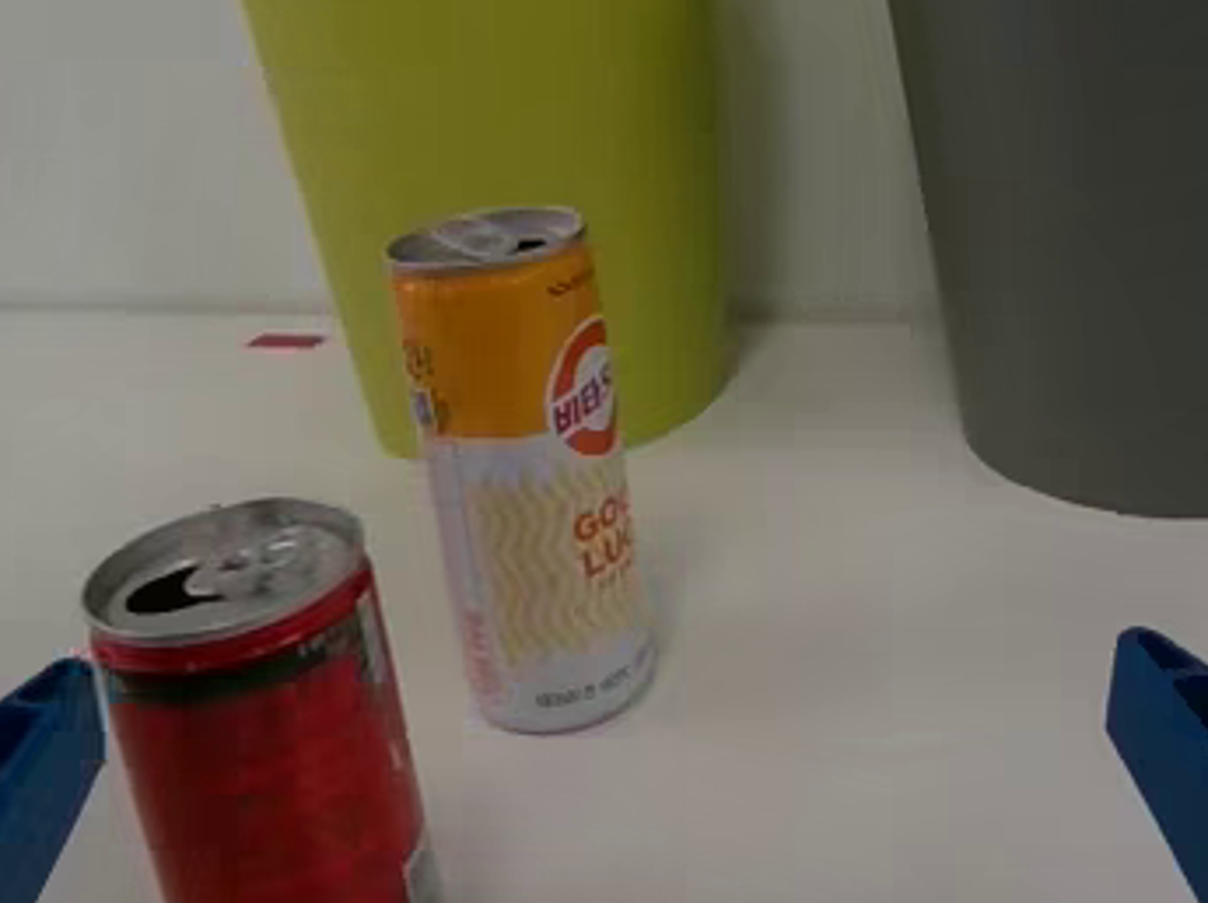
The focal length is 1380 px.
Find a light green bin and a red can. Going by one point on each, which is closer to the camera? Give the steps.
Light green bin: at (498, 103), depth ≈ 48.1 cm
Red can: at (274, 792), depth ≈ 24.3 cm
Depths: 24.3 < 48.1
Closer to the camera: red can
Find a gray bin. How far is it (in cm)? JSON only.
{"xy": [1178, 127], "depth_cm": 38.3}
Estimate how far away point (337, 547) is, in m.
0.26
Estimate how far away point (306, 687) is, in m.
0.24
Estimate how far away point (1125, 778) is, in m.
0.32
